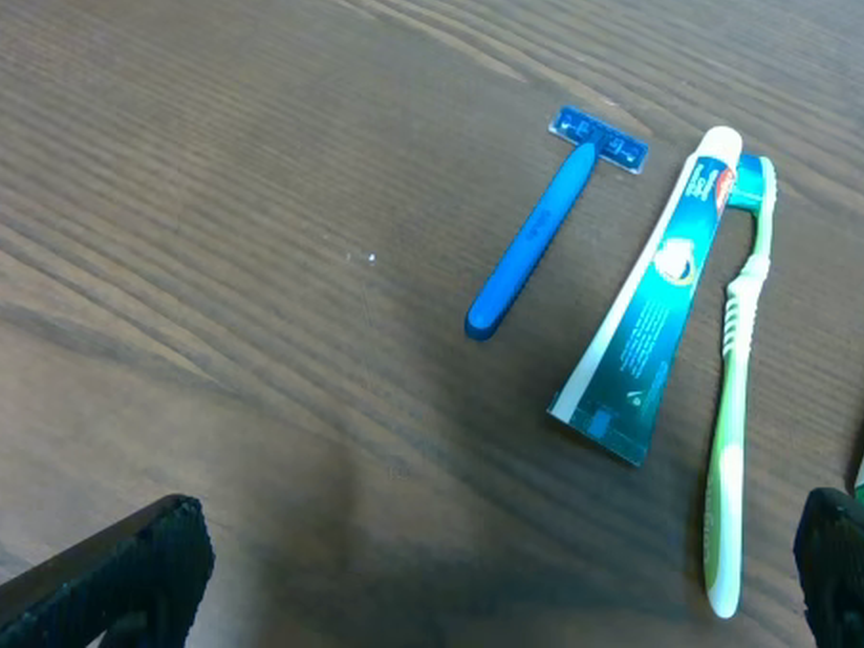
**What's the sideways correction so the jaws line up with the razor at (530, 247)?**
right 0.016 m

**Given the gripper's current pointing direction, how far ahead of the fingertips is the razor at (530, 247)?**
0.143 m

